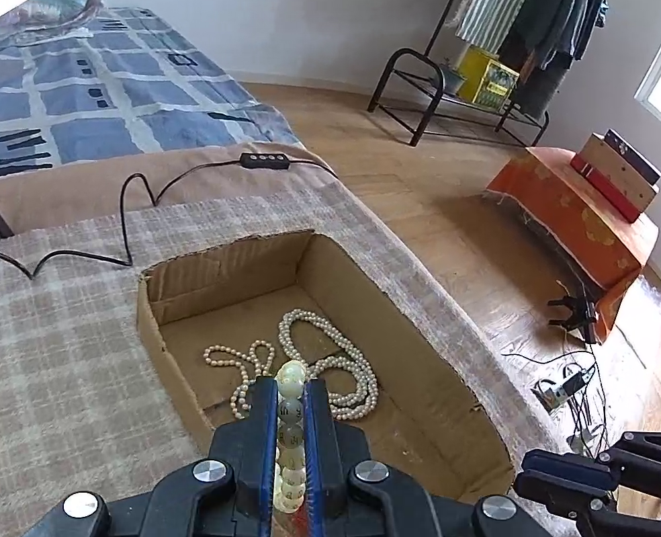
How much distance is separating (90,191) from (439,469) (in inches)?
16.63

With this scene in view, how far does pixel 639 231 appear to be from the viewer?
1.473m

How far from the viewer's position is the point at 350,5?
164.8cm

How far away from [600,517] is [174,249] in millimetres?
385

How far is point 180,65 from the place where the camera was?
0.780m

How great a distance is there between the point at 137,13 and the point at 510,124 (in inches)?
107.89

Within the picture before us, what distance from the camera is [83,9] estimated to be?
696 mm

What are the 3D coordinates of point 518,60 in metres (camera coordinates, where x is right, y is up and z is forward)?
(1.121, 1.202, 2.022)

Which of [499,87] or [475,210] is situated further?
[499,87]

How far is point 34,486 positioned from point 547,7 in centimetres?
244.5

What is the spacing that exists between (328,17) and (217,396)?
1838mm

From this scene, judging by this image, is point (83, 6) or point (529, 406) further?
point (83, 6)

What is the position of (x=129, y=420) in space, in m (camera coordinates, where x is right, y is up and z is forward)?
(-0.133, -0.101, 0.240)

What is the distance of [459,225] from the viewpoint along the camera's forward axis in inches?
55.01

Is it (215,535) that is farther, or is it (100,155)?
(100,155)

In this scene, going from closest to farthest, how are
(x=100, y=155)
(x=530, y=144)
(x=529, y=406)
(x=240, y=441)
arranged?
1. (x=240, y=441)
2. (x=529, y=406)
3. (x=100, y=155)
4. (x=530, y=144)

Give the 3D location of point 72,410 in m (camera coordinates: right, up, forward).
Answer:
(-0.170, -0.095, 0.226)

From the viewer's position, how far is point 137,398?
0.254 m

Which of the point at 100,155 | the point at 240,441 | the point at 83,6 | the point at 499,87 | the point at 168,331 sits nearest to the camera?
the point at 240,441

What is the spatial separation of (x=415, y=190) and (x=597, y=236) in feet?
2.407

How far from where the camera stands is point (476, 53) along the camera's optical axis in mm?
1830

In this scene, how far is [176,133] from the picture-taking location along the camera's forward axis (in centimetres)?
54.9

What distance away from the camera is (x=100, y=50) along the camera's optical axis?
0.714 m
